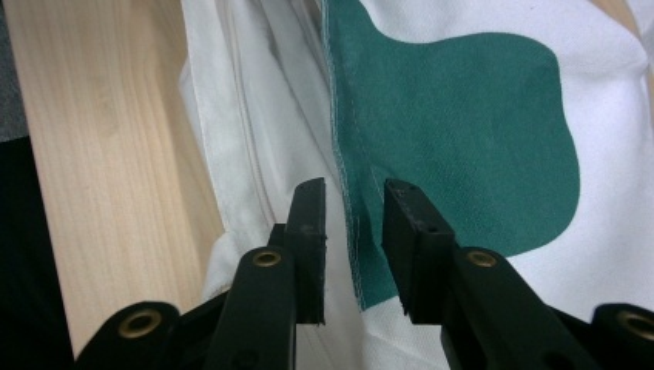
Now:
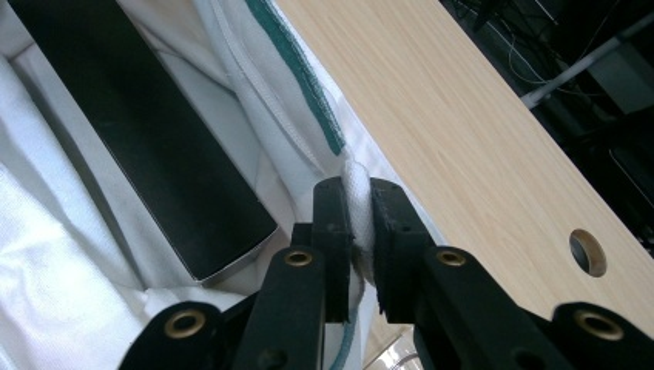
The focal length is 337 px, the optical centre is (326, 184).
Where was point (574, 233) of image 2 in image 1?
out of view
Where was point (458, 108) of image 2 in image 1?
out of view
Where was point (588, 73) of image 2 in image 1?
out of view
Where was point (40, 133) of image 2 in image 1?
[315, 74]
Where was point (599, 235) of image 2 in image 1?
out of view
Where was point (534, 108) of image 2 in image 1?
out of view
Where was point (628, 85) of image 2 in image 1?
out of view
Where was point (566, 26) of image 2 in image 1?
out of view
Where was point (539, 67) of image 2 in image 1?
out of view
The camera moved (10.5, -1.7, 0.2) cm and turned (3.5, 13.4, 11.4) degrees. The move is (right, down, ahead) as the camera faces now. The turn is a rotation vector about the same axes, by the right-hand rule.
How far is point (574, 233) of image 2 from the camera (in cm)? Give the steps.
In image 1: out of view, so can't triangulate
Estimated depth ≈ 35.0 cm
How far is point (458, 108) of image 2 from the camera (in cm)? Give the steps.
In image 1: out of view, so can't triangulate
Estimated depth ≈ 35.5 cm
